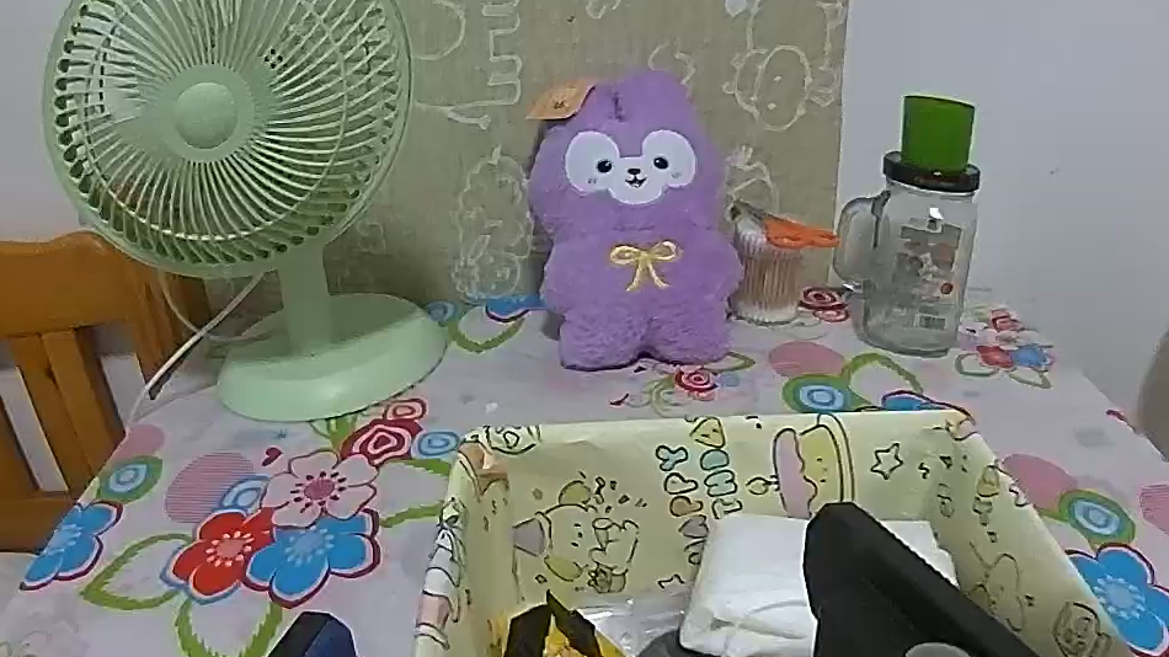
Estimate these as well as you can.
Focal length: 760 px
**Which is closer to where the photo was taken from, the green lid or the white cloth at (751, 605)?**
the white cloth

**To grasp the purple plush toy, what opening width is needed? Report lengths in cm.**
11.8 centimetres

